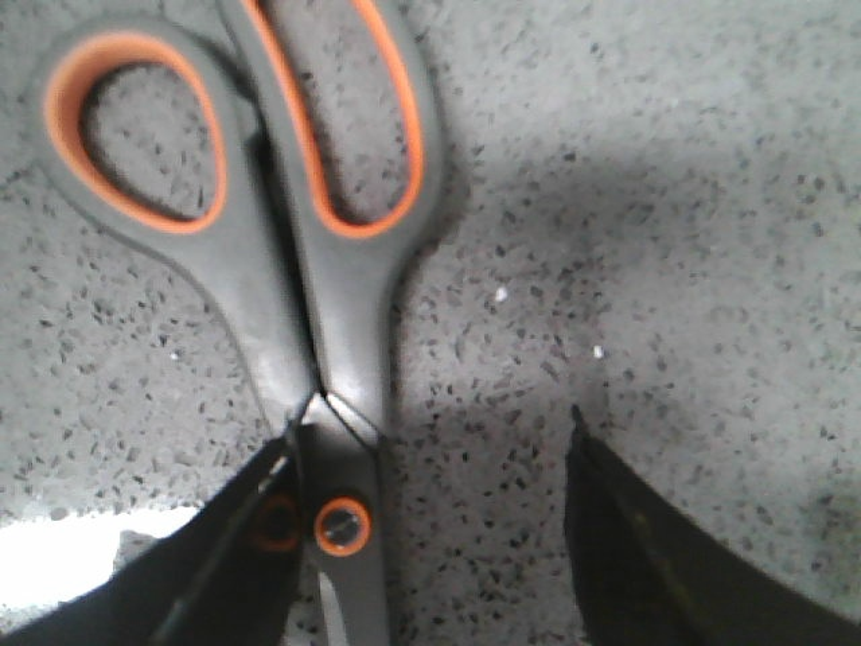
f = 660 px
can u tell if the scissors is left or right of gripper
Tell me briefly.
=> The scissors? left.
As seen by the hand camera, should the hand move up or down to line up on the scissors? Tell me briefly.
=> Up, as the camera sees it.
